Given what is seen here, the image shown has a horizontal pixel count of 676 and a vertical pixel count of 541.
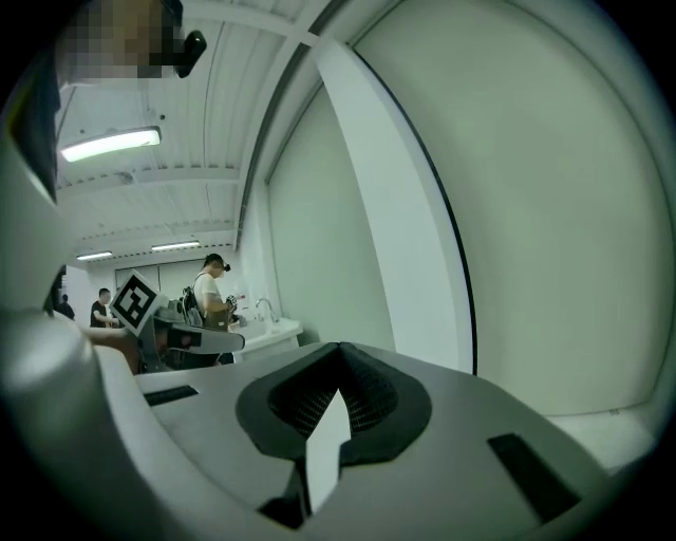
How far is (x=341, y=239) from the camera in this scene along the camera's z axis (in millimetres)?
868

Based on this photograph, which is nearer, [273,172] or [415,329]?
[415,329]

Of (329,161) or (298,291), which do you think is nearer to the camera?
(329,161)

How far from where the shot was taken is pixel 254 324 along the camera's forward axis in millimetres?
1563

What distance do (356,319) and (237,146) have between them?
90.84 inches

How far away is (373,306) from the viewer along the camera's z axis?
2.443 ft

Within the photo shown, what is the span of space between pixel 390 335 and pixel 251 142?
211.0cm

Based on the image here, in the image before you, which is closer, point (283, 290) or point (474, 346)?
point (474, 346)

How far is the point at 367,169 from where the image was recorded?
1.589 ft

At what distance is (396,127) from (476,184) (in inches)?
11.87

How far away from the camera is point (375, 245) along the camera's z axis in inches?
20.01

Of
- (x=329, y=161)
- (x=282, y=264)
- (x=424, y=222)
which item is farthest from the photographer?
(x=282, y=264)

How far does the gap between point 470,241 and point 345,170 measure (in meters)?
0.68

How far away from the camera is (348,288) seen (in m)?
0.88

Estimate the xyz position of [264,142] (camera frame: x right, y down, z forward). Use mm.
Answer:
(-782, -1327, 1341)

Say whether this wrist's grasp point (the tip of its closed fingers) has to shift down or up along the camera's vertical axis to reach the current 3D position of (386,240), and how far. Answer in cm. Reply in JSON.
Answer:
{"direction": "up", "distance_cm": 13.5}

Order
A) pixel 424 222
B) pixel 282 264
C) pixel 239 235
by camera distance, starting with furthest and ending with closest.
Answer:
pixel 239 235
pixel 282 264
pixel 424 222

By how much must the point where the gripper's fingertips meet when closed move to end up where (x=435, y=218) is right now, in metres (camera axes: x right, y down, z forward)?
(0.261, -0.180, 0.261)

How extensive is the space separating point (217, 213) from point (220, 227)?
470mm

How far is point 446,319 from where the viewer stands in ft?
1.17

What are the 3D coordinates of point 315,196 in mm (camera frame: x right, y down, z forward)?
(-157, -485, 1025)

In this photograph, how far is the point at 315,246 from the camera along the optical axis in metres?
1.10

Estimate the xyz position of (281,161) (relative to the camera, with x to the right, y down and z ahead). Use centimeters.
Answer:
(-61.0, -113.8, 147.1)

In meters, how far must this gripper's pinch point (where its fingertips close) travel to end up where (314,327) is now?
1.26

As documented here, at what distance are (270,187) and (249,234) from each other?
885mm

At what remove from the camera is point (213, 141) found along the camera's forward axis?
4.113ft

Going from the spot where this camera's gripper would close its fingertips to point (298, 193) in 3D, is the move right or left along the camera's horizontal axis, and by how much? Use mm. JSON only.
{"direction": "left", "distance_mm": 322}
